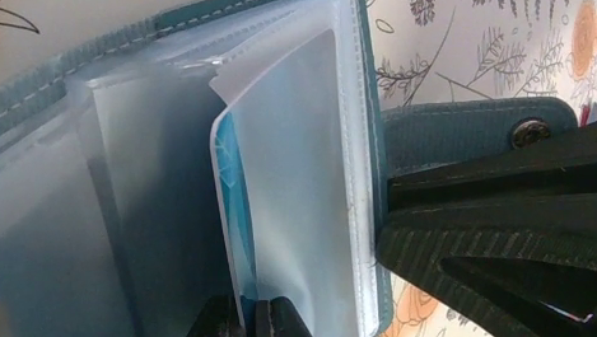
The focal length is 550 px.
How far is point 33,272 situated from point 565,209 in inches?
4.37

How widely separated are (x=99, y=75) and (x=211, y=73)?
0.056ft

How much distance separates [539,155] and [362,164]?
47mm

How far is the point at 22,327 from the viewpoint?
68 millimetres

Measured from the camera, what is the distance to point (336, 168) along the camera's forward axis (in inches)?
4.67

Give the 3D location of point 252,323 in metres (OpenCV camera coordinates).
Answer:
(-0.008, 0.025, 0.091)

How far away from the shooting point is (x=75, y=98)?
72 millimetres

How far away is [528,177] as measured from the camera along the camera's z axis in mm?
141

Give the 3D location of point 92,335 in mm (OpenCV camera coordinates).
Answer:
(-30, 24, 78)

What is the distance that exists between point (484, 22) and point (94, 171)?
15.9cm

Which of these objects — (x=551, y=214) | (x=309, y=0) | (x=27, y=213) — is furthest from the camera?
(x=551, y=214)

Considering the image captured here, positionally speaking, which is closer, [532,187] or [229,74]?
[229,74]

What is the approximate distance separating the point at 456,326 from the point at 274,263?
140mm

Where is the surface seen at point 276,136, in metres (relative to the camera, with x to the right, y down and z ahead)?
(-0.004, -0.006, 0.097)

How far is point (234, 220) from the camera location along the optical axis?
0.086 m

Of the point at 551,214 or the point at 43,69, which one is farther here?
the point at 551,214

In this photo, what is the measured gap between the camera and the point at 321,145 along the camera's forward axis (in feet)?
0.366

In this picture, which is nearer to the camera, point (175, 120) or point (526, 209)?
point (175, 120)

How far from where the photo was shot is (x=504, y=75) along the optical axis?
21.5cm

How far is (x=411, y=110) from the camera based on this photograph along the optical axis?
15.4cm

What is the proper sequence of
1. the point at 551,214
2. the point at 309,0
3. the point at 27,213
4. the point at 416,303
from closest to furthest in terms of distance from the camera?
the point at 27,213
the point at 309,0
the point at 551,214
the point at 416,303

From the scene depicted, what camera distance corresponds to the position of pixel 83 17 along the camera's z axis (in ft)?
0.261
